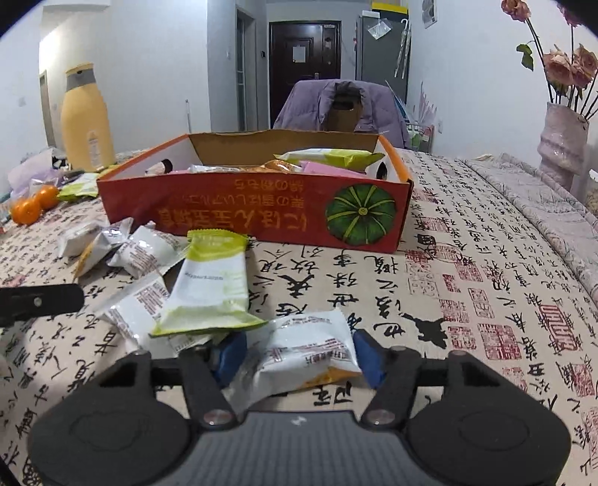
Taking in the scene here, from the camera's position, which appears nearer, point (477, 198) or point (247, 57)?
point (477, 198)

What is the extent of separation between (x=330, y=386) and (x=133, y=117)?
3.46 meters

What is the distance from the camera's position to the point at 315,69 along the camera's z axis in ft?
12.17

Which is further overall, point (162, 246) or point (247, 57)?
point (247, 57)

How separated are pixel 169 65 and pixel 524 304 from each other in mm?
3226

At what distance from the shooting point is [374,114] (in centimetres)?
102.9

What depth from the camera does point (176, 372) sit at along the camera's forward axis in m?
0.08

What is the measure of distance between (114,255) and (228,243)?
0.369ft

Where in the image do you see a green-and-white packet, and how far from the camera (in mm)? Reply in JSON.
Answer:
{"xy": [213, 284], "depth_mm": 151}

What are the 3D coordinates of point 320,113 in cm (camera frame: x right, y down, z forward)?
(8.7, -67.3, 105.5)

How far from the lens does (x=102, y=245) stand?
213 mm

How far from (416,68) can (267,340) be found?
2.88 metres

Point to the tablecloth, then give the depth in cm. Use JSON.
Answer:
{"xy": [485, 284], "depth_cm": 21.4}

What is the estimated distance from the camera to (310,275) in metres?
0.23

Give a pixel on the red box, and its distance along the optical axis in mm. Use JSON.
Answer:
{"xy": [261, 214], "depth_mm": 243}

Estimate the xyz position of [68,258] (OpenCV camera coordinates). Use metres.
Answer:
(-0.279, -0.015, 0.248)

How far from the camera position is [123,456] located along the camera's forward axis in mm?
37

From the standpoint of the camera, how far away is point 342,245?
252 millimetres

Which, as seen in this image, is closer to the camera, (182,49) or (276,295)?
(276,295)

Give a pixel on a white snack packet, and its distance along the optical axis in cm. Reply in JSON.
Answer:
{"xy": [304, 351], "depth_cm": 12.5}

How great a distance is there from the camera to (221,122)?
2.71m
